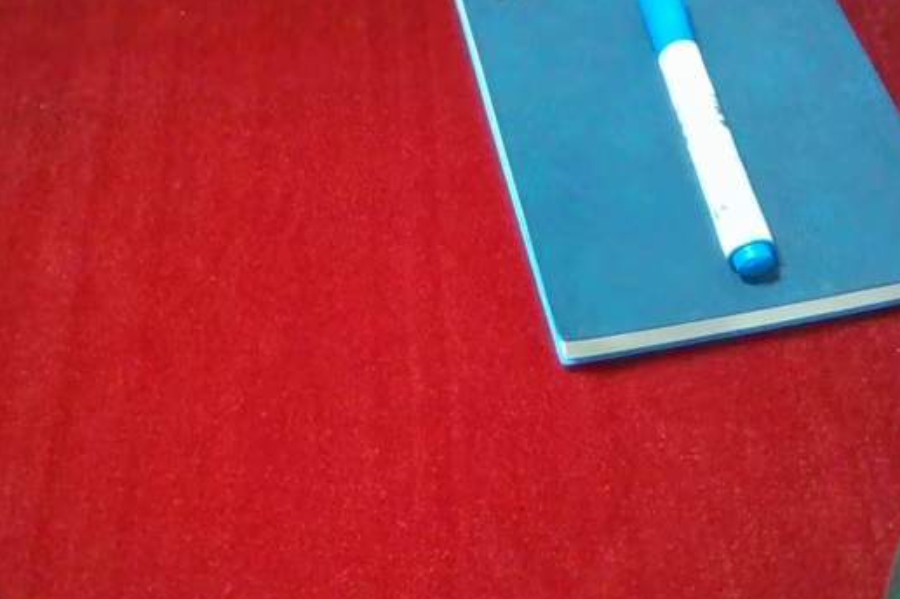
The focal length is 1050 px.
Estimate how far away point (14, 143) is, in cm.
45.6
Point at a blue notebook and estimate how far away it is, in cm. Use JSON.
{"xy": [824, 150], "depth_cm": 40.8}
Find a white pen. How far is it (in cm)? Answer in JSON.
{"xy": [705, 124], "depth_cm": 39.9}
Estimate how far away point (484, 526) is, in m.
0.359
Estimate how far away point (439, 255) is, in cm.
41.4
